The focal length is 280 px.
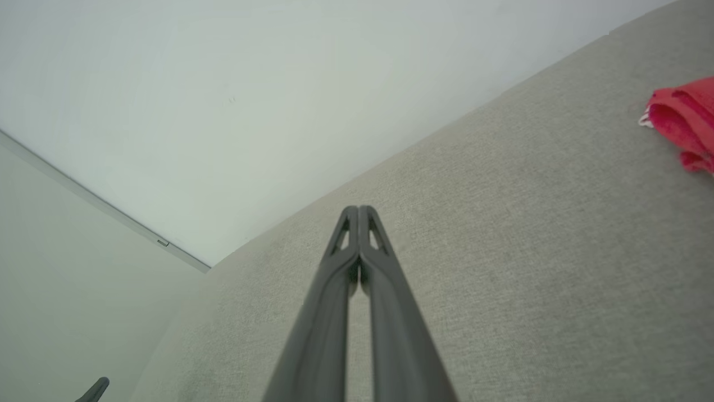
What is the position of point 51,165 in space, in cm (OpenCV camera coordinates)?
(-100.8, -11.6, 84.4)

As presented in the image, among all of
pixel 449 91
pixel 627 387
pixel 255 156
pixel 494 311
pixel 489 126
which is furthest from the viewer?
pixel 255 156

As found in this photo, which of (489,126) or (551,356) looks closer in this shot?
(551,356)

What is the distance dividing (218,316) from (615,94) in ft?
1.981

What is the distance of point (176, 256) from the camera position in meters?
1.035

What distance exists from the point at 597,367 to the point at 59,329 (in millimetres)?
1204

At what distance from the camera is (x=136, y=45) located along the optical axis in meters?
0.576

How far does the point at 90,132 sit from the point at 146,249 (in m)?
0.436

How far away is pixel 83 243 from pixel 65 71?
0.530 metres

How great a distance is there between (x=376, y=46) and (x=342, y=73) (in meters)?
0.086

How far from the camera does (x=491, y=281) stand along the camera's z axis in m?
0.205

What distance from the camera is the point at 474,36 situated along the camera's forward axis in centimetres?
49.8

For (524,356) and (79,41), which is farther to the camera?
(79,41)

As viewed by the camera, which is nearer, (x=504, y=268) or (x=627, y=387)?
(x=627, y=387)

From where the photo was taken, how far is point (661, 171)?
180 mm

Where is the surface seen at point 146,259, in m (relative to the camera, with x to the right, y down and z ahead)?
(-0.759, 0.210, 0.961)

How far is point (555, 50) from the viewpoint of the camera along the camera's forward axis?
49.6 centimetres

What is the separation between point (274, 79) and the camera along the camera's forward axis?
0.588 metres

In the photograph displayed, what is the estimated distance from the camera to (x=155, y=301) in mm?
937

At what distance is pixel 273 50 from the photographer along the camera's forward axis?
0.552m

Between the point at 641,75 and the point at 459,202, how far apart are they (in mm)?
212

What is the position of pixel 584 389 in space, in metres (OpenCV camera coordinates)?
(0.122, 0.101, 0.140)

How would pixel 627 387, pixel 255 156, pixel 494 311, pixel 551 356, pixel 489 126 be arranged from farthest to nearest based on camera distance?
pixel 255 156
pixel 489 126
pixel 494 311
pixel 551 356
pixel 627 387
